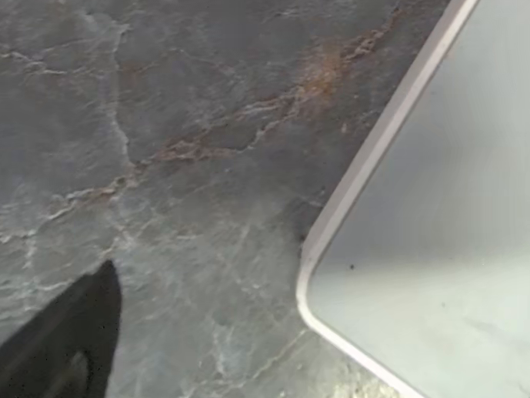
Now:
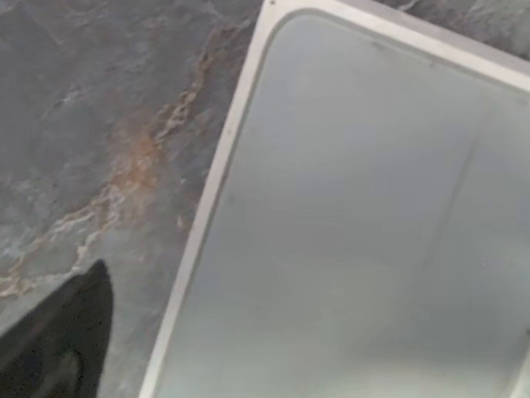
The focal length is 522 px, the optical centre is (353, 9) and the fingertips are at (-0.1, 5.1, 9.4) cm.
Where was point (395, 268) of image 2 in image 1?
out of view
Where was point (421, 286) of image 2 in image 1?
out of view
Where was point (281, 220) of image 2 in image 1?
[461, 120]
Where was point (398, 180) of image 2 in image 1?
out of view
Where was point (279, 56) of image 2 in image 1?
[487, 5]
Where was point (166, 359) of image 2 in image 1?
[343, 220]
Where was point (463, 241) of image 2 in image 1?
out of view
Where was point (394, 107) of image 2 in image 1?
out of view
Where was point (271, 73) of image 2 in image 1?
[478, 15]
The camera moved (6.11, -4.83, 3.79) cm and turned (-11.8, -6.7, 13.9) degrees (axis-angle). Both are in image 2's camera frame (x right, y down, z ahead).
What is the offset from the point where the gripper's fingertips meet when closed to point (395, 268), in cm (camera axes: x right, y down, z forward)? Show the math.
In image 1: out of view, so can't triangulate
Depth ≈ 9.8 cm
Right of the camera ≈ 0.8 cm
Down from the camera ≈ 4.6 cm
Offset = (right, down, depth) − fingertips = (0.8, 4.6, 9.8) − (-0.1, 5.1, 9.4) = (0.9, -0.5, 0.4) cm
Between the fingers? maybe
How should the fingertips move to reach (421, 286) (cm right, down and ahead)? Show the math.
In image 1: out of view, so can't triangulate
Depth ≈ 9.8 cm
Right of the camera ≈ 1.3 cm
Down from the camera ≈ 4.9 cm
Offset = (right, down, depth) − fingertips = (1.3, 4.9, 9.8) − (-0.1, 5.1, 9.4) = (1.4, -0.2, 0.4) cm
Between the fingers? yes
